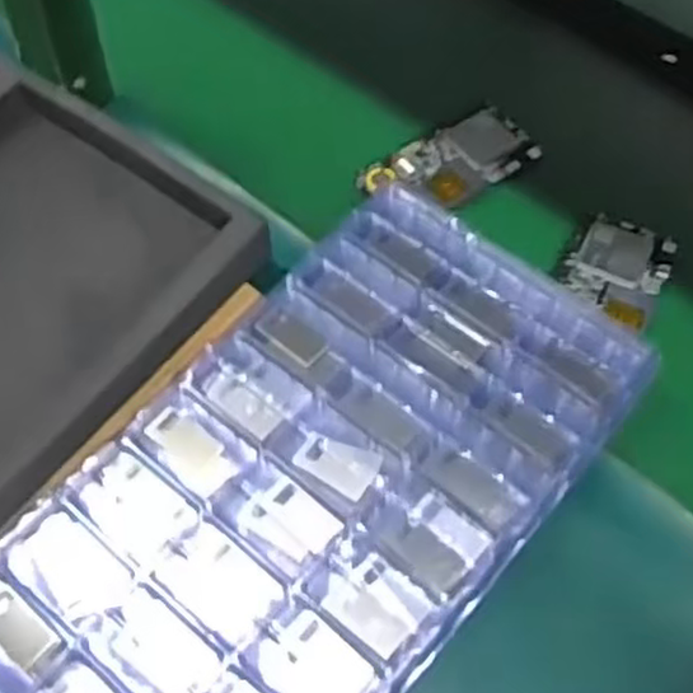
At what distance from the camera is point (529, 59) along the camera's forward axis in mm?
692

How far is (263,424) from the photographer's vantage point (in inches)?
19.97

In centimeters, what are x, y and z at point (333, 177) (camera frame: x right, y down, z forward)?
(-1.0, -12.1, 65.5)

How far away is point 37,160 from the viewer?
1.944 ft

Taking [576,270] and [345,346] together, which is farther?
[576,270]

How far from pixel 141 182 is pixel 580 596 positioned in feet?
1.23

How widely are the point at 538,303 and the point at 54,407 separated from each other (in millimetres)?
292

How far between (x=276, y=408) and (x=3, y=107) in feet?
0.95

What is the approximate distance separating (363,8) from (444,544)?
40.2 cm

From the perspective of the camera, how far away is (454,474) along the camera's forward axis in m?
0.50

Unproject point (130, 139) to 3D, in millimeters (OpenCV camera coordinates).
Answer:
(-139, -132, 578)

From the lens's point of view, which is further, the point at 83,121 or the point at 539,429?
the point at 83,121

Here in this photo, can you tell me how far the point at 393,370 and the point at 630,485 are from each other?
14.8 cm

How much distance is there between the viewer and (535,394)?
0.52 m

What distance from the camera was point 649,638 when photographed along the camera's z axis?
49.5 centimetres

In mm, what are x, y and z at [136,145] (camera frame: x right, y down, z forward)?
(-134, -128, 575)

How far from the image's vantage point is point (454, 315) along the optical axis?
53.8 centimetres

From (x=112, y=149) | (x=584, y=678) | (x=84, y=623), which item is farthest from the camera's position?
(x=112, y=149)

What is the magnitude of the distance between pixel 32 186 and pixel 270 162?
0.17m

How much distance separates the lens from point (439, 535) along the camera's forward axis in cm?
47.6

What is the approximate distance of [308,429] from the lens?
0.51 meters

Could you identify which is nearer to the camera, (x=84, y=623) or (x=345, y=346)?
(x=84, y=623)

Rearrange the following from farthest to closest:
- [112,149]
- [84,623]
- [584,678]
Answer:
[112,149] → [584,678] → [84,623]
